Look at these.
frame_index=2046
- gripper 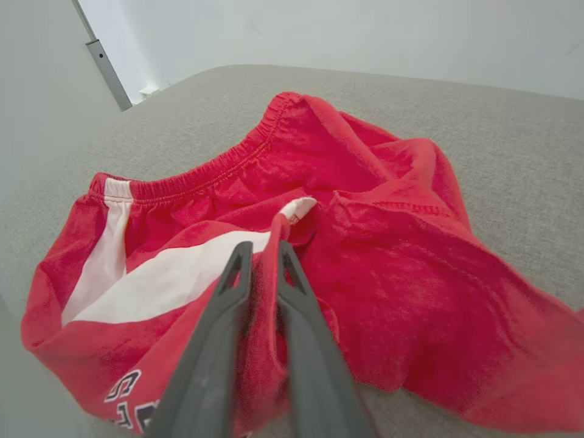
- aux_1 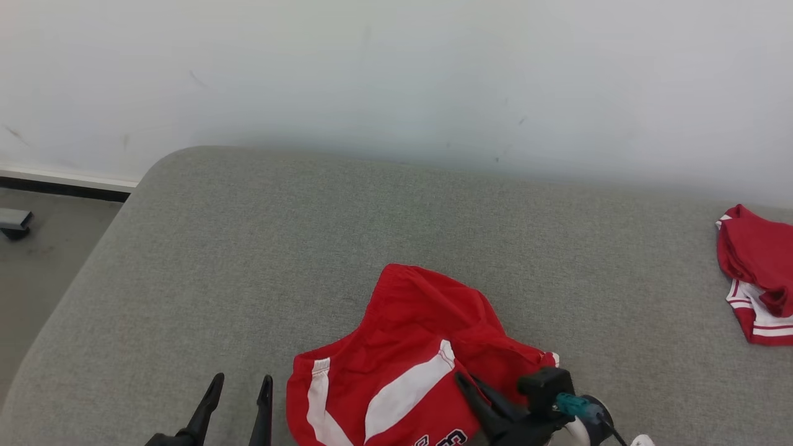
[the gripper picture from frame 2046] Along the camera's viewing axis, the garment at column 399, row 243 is 12.3 cm out.
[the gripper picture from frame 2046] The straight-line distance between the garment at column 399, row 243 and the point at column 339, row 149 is 8.0 cm.
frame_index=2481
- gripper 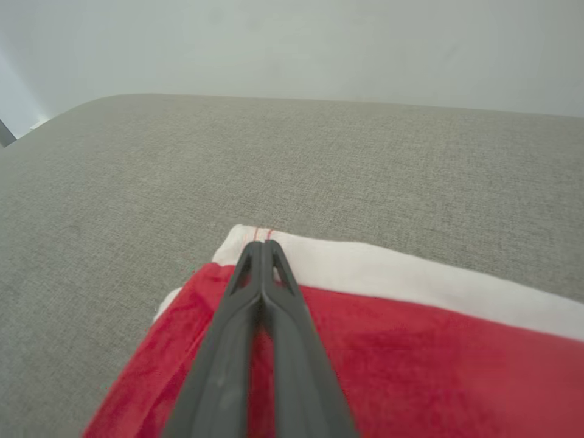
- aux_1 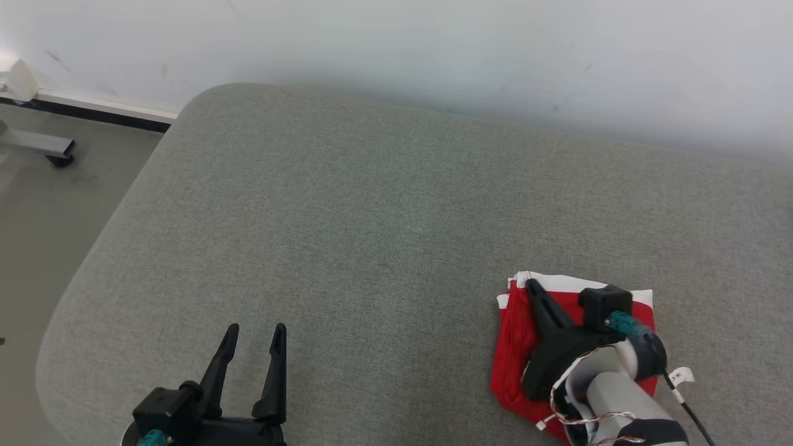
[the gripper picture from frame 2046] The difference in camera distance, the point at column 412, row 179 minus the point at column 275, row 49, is -53.9 cm.
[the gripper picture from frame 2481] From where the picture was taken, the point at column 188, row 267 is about 15.9 cm away.
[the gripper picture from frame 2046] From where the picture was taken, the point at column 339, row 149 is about 18.2 cm away.
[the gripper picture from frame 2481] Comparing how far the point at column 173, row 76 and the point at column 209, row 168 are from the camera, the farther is the point at column 173, row 76.
